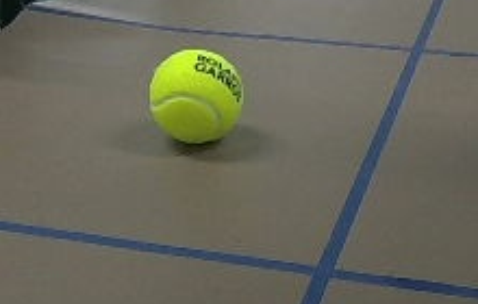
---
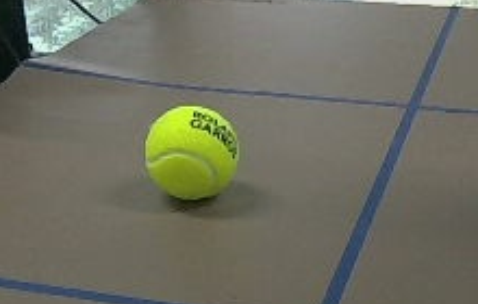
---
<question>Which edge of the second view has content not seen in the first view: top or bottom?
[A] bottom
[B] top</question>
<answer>B</answer>
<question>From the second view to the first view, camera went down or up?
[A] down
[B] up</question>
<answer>A</answer>
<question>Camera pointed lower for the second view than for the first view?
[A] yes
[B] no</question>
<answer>B</answer>
